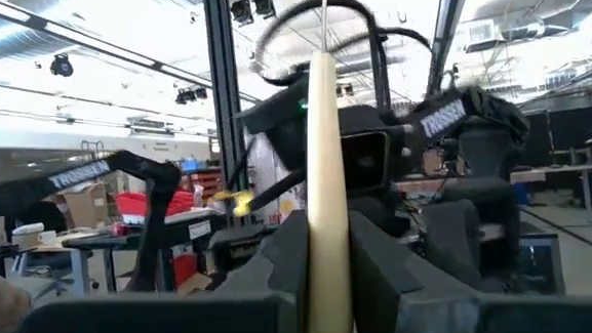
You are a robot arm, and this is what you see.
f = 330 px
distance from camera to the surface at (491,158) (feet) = 1.5
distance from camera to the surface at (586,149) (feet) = 13.5
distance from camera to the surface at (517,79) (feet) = 14.9
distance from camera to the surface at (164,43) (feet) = 12.6
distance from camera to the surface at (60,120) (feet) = 14.8
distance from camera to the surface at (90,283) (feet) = 9.0
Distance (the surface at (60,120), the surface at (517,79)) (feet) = 20.6
